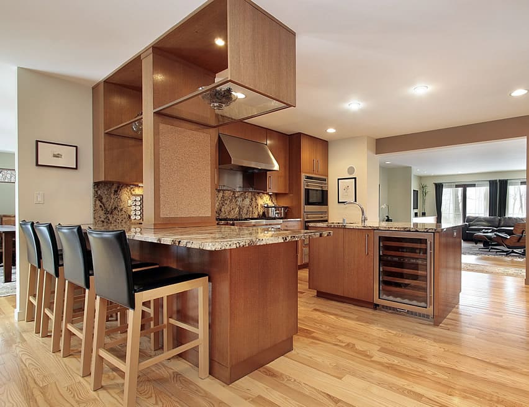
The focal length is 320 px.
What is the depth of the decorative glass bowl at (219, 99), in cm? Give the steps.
Edges: (209, 105), (232, 89)
Real size ≈ 21.5 cm
Size in the image = √((232 - 209)² + (105 - 89)²) = 28 px
Depth = focal length × real size / size in the image = 320 × 21.5 / 28 = 245.7 cm
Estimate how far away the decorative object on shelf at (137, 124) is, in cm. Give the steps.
Edges: (141, 111), (141, 134)
Real size ≈ 23.2 cm
Size in the image = 134 - 111 = 23 px
Depth = focal length × real size / size in the image = 320 × 23.2 / 23 = 322.8 cm
